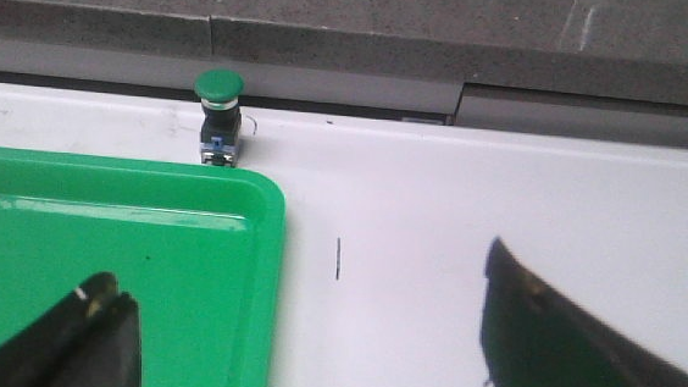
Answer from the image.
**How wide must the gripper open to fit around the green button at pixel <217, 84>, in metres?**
Around 0.038 metres across.

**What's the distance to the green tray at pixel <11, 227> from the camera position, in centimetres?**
About 44.4 centimetres.

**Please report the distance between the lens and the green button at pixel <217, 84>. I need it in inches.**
18.5 inches, roughly.

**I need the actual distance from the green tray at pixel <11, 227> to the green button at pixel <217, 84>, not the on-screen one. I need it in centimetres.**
About 18.4 centimetres, straight-line.

